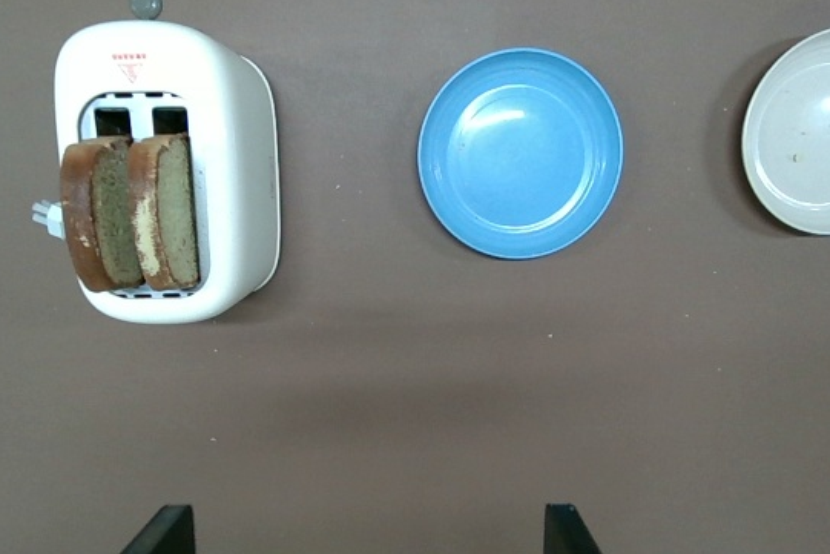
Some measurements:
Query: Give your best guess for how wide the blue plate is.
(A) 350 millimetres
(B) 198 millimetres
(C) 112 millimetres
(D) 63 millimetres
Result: B
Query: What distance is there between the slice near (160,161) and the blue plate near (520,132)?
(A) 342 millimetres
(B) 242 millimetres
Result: A
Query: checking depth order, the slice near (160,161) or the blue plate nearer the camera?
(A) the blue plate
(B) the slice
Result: B
